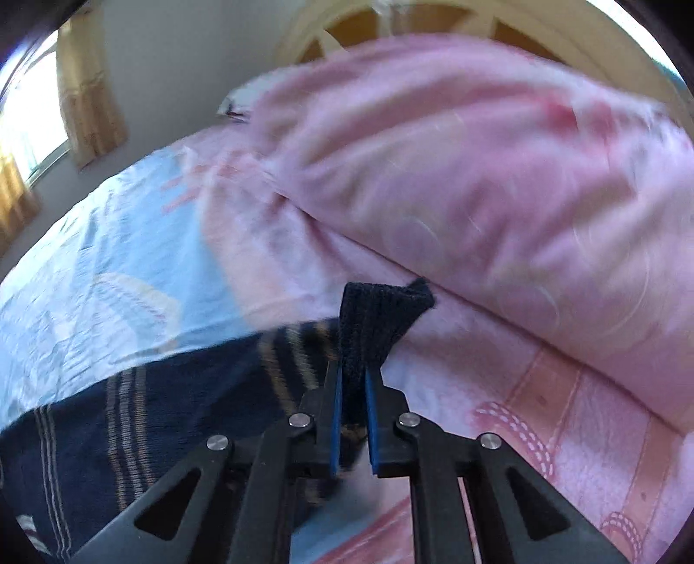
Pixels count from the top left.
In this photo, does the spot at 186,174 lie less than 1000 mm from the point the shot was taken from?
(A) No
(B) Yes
(B)
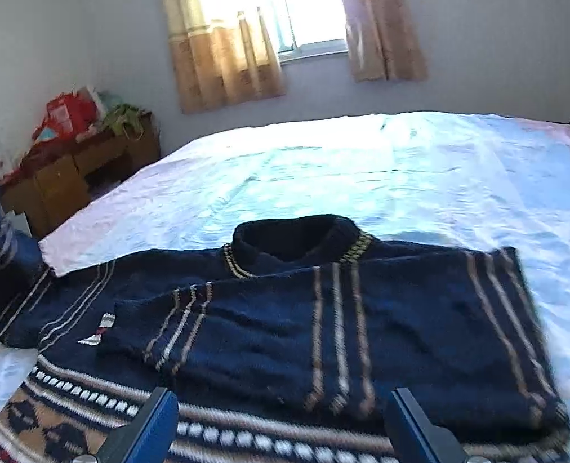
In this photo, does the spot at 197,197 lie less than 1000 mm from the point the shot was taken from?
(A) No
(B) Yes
(B)
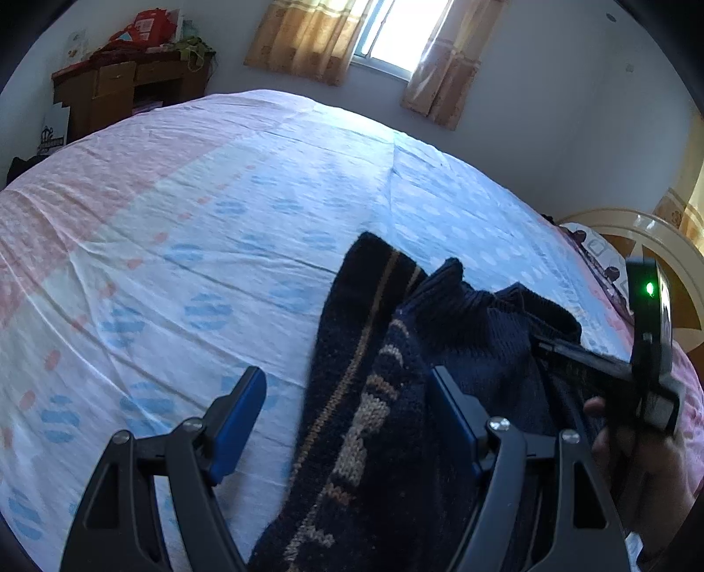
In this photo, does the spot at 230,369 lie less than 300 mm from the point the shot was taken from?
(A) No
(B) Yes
(B)
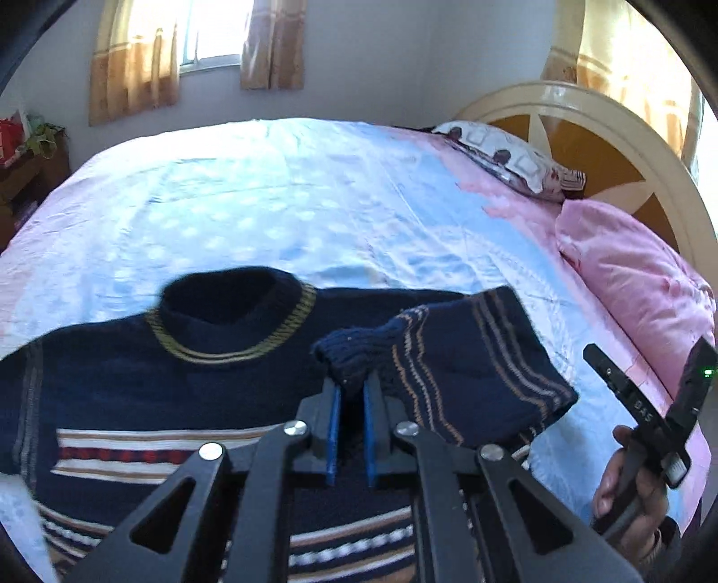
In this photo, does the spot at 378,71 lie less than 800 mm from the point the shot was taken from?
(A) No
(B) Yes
(A)
